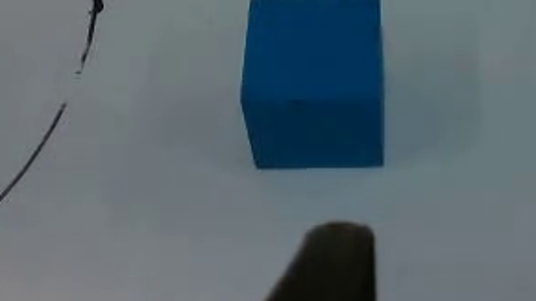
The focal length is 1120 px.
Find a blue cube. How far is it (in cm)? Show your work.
Location: (311, 76)
Opposite edges: (243, 81), (383, 81)
Size in pixels = 383 - 243 = 140 px
Physical size ≈ 4.9 cm
Depth = focal length * physical size / size in pixels = 1120 * 4.9 / 140 = 39.2 cm
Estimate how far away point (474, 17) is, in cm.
47.5
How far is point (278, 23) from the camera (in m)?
0.411
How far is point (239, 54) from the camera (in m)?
0.469
